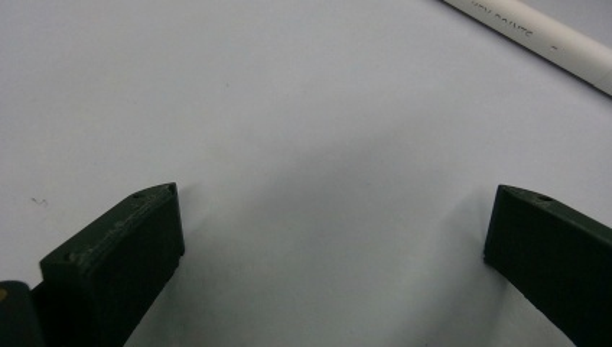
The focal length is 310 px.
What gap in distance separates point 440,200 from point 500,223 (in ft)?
0.088

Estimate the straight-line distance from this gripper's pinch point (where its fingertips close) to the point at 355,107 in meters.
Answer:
0.036

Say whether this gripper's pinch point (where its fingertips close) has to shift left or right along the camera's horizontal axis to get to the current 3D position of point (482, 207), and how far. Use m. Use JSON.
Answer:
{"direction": "right", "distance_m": 0.050}

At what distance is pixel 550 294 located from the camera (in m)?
0.066

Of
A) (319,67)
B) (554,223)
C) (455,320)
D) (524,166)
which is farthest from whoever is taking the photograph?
(319,67)

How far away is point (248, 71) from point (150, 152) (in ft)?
0.167

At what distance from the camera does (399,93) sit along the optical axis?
12.6 centimetres

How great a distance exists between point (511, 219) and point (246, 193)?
78 millimetres

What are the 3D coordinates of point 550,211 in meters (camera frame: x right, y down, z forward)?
(0.052, 0.008, 0.066)

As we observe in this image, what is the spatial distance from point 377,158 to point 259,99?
52 mm

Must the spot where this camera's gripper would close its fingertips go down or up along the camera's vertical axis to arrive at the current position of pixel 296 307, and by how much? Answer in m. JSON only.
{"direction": "down", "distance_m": 0.032}

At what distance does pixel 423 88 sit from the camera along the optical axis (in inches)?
4.99

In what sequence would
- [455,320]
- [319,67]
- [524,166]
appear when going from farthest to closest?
[319,67], [524,166], [455,320]

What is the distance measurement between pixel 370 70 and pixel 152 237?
104mm

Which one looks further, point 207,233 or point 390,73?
point 390,73

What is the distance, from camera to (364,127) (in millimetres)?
119

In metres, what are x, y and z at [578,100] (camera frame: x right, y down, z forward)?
(0.108, -0.029, 0.124)

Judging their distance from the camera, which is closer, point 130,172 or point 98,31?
point 130,172

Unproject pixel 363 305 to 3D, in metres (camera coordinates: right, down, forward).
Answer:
(0.017, 0.039, 0.093)

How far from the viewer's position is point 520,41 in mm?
132

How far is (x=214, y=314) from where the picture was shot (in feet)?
0.303

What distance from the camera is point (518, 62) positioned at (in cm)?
13.2

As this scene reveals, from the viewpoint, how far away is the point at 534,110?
122mm

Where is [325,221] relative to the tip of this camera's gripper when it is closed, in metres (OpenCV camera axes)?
(-0.003, 0.008, -0.010)

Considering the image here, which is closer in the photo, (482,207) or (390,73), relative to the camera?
(482,207)

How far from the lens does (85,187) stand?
0.360ft

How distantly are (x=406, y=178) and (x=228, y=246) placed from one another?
6.4 cm
